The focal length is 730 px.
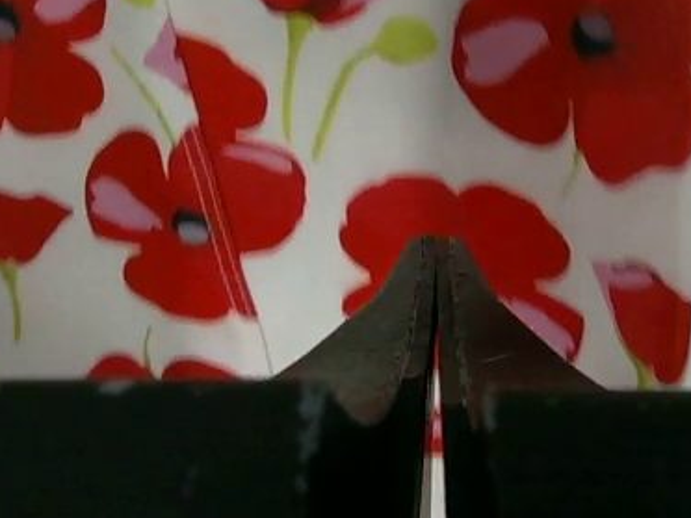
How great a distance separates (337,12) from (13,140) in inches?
3.59

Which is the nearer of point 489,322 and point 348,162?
point 489,322

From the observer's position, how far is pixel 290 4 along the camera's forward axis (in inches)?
6.38

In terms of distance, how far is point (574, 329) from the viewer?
0.175 metres

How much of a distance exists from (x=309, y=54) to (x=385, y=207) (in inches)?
1.59

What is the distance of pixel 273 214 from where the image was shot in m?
0.185

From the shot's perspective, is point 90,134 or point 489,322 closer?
point 489,322

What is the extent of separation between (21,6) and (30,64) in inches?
0.54

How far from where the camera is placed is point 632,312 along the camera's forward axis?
0.172 metres

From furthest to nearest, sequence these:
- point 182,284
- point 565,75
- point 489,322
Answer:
point 182,284, point 565,75, point 489,322

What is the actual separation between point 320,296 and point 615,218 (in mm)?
76

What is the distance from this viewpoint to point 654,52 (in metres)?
0.150

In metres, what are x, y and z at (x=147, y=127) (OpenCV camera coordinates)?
(-0.048, -0.033, 0.184)

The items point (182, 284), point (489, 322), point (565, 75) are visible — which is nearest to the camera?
point (489, 322)

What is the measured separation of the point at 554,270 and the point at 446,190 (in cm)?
3.3

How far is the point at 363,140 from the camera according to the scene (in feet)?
0.564

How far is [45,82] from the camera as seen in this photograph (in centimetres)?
18.5

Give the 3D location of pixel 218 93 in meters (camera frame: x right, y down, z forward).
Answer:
(-0.030, -0.040, 0.176)

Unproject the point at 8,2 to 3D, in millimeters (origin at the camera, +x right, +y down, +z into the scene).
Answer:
(-81, -62, 179)

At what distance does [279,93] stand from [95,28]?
47mm

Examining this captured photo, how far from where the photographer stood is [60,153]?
19.1 centimetres

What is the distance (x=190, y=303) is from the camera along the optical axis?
202 millimetres
